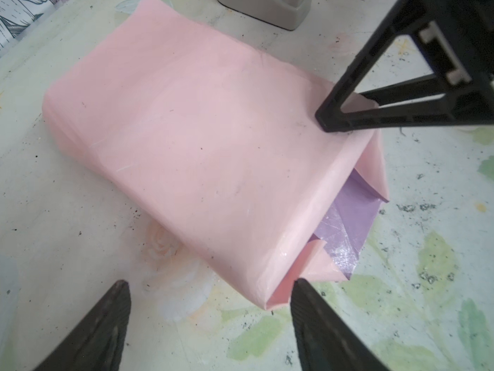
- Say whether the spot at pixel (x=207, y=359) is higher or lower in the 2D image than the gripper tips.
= lower
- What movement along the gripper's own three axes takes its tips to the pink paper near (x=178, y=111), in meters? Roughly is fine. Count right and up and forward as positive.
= -0.02, 0.04, 0.11
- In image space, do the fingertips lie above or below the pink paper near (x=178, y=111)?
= below
